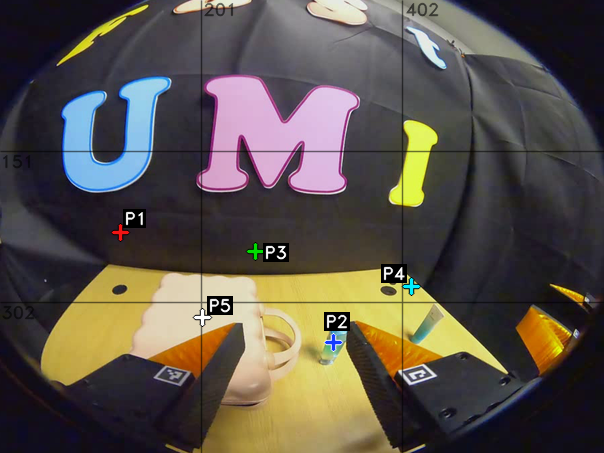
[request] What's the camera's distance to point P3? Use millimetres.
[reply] 615 millimetres.
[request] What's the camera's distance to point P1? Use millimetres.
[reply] 473 millimetres.
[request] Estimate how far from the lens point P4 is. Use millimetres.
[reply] 685 millimetres.
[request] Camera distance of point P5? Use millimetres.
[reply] 308 millimetres.
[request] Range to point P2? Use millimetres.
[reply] 323 millimetres.
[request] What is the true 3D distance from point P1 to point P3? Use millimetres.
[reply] 434 millimetres.
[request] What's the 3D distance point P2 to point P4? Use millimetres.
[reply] 496 millimetres.
